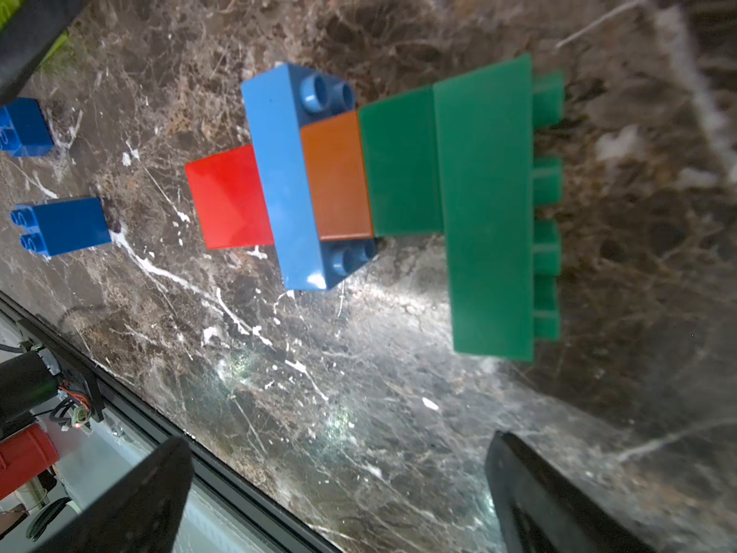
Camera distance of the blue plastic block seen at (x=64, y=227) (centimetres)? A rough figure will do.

Estimated at 21 cm.

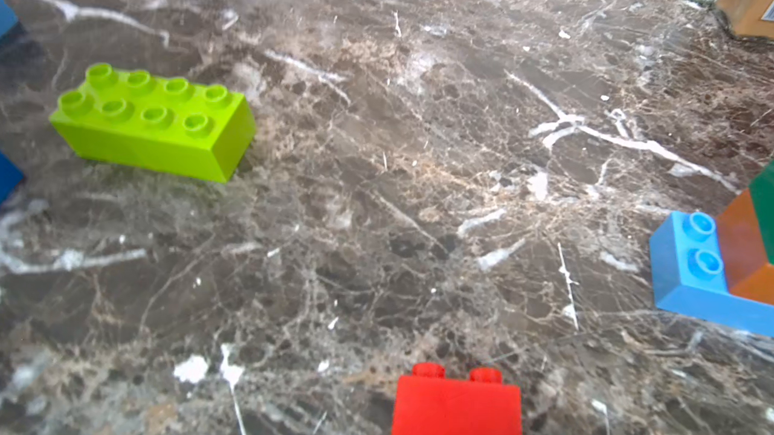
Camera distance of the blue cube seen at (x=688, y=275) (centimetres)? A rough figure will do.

Estimated at 15 cm.

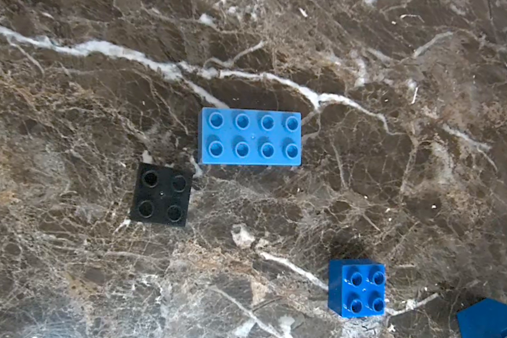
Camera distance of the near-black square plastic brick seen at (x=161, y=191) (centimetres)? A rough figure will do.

Estimated at 22 cm.

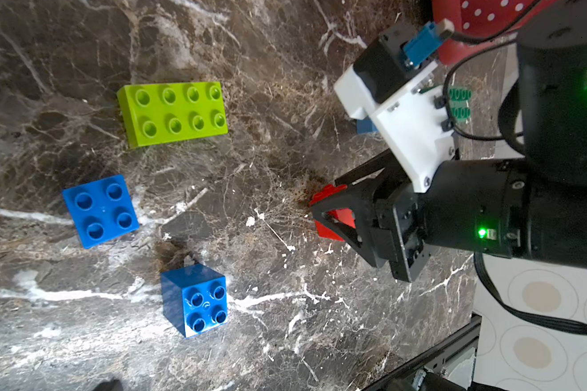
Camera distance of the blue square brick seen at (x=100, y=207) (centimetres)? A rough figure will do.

Estimated at 17 cm.

